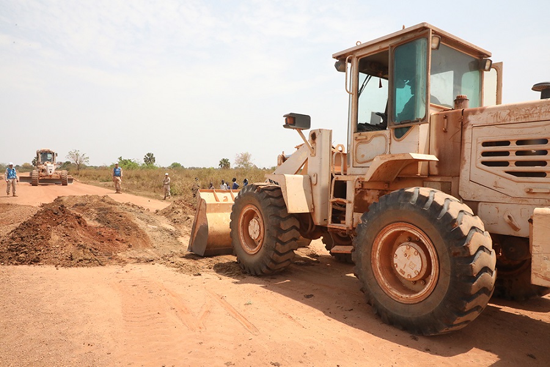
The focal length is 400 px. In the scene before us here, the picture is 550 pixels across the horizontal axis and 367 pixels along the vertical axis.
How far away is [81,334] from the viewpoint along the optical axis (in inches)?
145

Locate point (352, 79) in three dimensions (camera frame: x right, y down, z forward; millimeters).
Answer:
(1055, -1414, 5434)

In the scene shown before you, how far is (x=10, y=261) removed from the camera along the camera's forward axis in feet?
20.3

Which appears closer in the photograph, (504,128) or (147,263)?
(504,128)

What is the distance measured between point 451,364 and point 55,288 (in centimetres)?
457

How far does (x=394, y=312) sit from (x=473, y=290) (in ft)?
2.82

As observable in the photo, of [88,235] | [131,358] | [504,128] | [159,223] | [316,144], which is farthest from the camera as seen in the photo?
[159,223]

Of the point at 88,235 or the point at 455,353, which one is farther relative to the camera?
the point at 88,235

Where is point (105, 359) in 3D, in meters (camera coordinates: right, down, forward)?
(-1.38, 1.44, 3.24)

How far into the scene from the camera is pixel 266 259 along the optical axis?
5836mm

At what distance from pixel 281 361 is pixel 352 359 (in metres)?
0.60

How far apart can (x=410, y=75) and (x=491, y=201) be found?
5.47 ft

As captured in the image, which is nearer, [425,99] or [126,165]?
[425,99]

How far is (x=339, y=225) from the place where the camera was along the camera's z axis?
5.46 m

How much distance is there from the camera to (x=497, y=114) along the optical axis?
13.1 feet

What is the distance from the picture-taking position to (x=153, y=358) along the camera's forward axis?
10.8 feet

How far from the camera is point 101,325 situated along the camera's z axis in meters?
3.93

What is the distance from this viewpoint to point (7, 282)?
5.20 m

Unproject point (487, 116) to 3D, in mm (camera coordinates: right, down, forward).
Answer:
(2175, -684, 4066)

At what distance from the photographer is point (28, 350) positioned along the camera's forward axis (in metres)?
3.40

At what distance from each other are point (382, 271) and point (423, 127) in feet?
5.57

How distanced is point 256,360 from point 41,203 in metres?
15.7

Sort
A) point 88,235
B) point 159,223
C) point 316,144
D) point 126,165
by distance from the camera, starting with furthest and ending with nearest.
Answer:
point 126,165 → point 159,223 → point 88,235 → point 316,144
